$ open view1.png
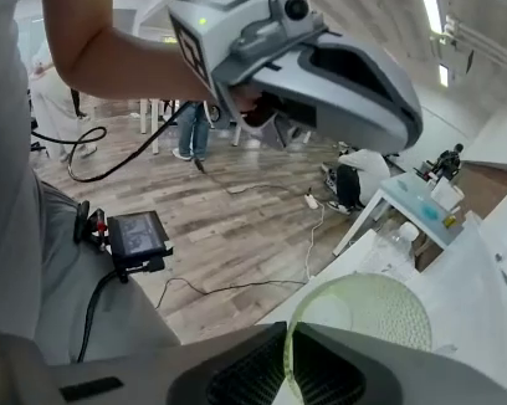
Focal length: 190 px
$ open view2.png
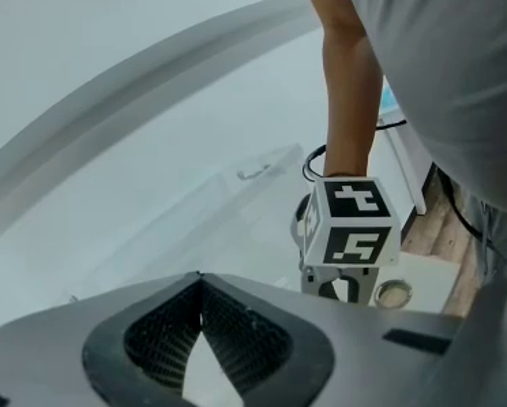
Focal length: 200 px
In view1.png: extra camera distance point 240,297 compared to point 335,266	24.9 inches
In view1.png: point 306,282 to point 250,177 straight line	52.8 inches
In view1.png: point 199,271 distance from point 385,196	51.2 inches
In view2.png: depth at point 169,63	22.3 inches
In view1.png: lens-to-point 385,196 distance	41.4 inches
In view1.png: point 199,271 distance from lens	44.9 inches
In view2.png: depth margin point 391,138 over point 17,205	26.0 inches
